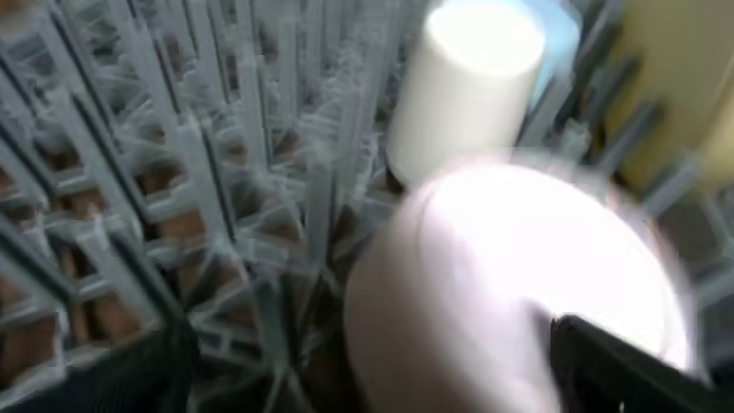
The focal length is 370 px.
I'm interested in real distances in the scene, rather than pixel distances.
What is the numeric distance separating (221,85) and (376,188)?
0.452 ft

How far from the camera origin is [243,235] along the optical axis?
0.207 meters

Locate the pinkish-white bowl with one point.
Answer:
[517, 275]

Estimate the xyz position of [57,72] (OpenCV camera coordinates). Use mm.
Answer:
(-212, -92, 251)

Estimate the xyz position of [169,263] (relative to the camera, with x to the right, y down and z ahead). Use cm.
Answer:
(-10.4, 2.9, 19.3)

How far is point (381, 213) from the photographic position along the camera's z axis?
22.5 centimetres

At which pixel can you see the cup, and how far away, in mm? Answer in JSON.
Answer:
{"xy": [470, 93], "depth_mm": 166}

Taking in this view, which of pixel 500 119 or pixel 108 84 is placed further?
pixel 108 84

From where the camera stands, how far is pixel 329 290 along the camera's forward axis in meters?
0.195

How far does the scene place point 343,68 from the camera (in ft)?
1.015

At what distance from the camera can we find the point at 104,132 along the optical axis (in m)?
0.226

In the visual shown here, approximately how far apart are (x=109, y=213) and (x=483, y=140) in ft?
0.662

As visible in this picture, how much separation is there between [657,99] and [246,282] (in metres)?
0.282

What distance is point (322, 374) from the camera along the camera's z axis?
173 mm

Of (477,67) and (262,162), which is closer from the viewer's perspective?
(477,67)

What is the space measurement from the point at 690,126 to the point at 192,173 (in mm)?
290

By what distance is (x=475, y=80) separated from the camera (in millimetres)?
162

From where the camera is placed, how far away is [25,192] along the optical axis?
0.196 m

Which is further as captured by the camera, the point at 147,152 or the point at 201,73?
the point at 201,73
